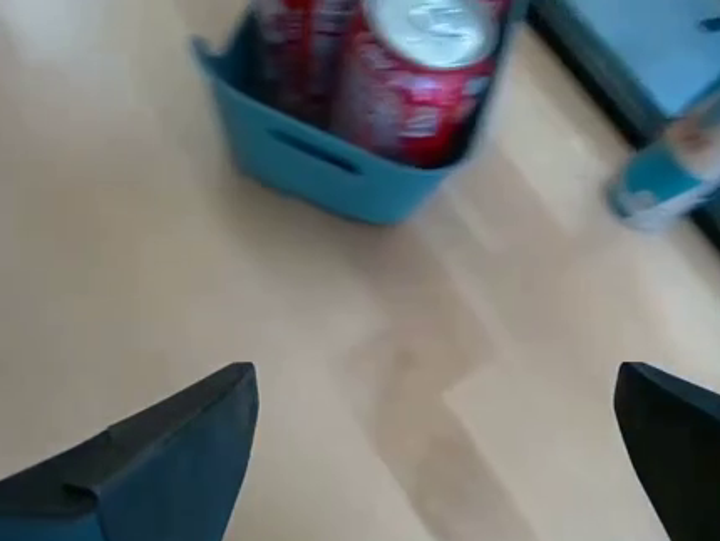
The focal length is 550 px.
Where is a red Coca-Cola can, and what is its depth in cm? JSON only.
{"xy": [419, 66], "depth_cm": 22.2}
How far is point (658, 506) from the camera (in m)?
0.10
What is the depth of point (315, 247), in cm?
31.5
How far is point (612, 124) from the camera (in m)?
0.41
